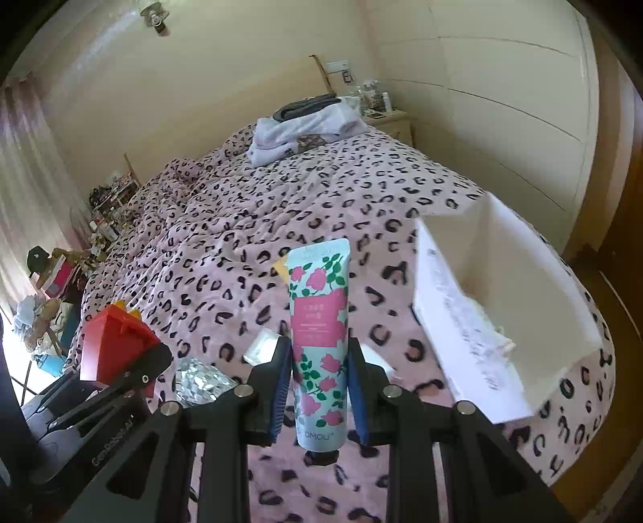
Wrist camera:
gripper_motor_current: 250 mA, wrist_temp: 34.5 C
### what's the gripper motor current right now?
250 mA

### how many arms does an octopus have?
an octopus has eight arms.

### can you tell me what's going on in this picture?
a black gripper is holding up a flowery tube over a bed with a leopard-print cover, with an open white box and some other bits lying around.

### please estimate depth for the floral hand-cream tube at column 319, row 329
~11 cm

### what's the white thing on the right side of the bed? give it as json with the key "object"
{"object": "open box"}

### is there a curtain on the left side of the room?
yes, a pale curtain hangs on the left.

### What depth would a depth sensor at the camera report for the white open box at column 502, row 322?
~26 cm

